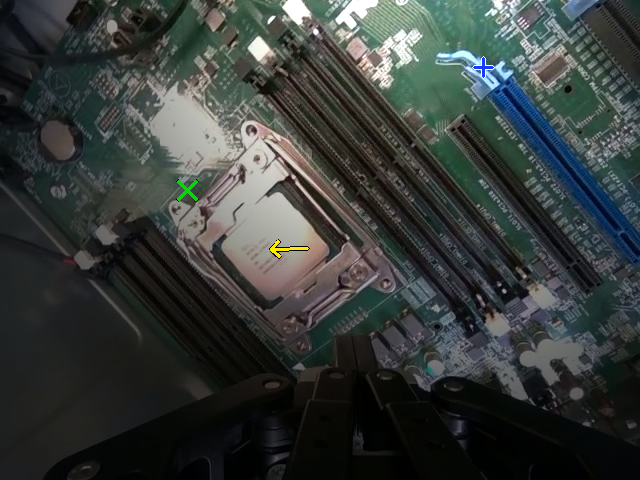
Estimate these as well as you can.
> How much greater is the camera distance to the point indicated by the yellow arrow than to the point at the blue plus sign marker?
approximately 44mm
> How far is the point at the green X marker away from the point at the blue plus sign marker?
approximately 141mm
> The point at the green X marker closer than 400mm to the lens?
yes
